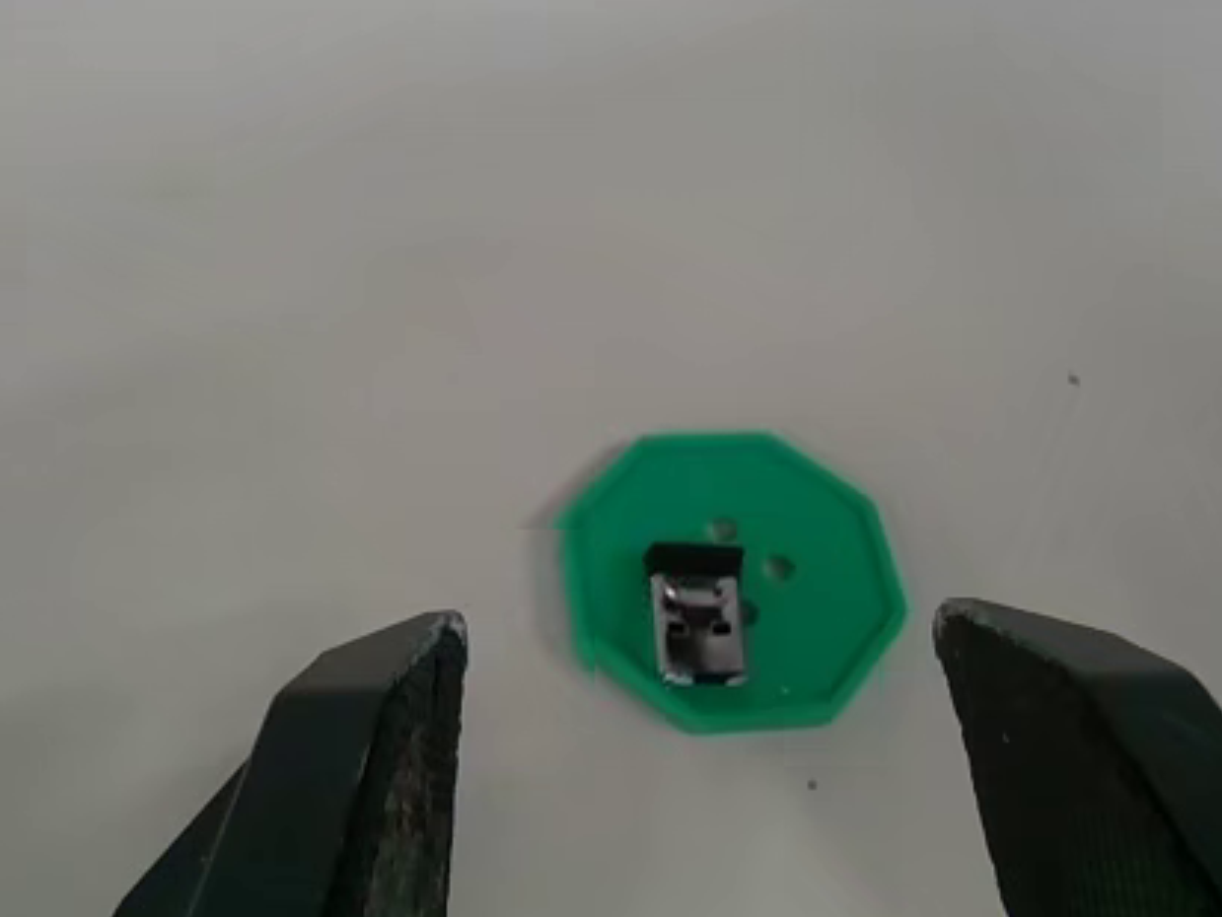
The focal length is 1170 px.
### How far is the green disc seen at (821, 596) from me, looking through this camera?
Approximately 16.3cm.

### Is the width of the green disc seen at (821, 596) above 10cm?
Nope

